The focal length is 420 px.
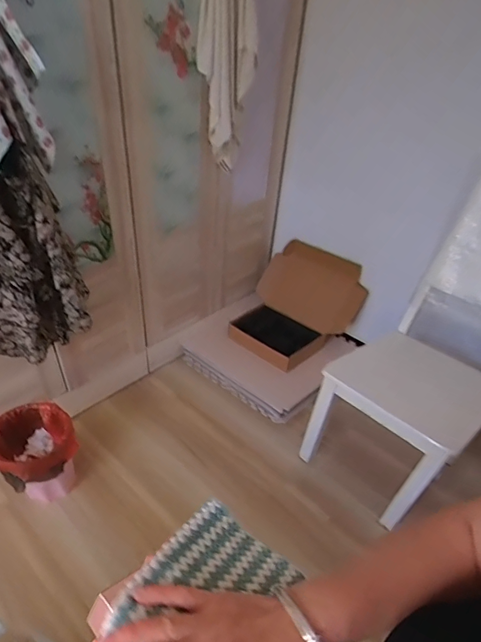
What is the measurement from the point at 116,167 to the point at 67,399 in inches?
34.59

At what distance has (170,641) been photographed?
23.0cm

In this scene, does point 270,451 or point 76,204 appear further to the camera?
point 270,451

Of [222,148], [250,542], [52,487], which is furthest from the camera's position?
[222,148]

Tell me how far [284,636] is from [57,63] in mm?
1430

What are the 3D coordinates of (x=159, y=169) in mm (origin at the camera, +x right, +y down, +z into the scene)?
(-306, -509, 1649)

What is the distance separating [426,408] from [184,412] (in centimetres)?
91.9

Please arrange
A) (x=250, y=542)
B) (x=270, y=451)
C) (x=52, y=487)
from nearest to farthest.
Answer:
(x=250, y=542) < (x=52, y=487) < (x=270, y=451)

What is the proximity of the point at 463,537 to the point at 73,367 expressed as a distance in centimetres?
155.4

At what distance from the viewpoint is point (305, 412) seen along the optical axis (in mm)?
1823

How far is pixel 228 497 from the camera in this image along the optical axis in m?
1.467

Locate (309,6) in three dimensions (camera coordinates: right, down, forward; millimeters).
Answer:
(241, -1184, 2054)

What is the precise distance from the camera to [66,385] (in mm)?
1625

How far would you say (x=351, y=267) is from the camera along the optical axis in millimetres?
2136

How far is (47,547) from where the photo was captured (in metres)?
1.192

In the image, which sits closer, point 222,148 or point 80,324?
point 80,324

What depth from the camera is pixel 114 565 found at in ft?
3.936

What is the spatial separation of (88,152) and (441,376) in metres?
1.351

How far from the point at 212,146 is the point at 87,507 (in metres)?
1.472

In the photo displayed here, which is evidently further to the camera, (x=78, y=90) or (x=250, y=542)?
(x=78, y=90)

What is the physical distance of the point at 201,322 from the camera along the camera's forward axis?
2.152m

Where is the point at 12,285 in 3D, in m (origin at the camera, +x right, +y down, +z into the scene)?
(-0.652, -0.091, 1.179)

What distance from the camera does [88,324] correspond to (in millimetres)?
1409
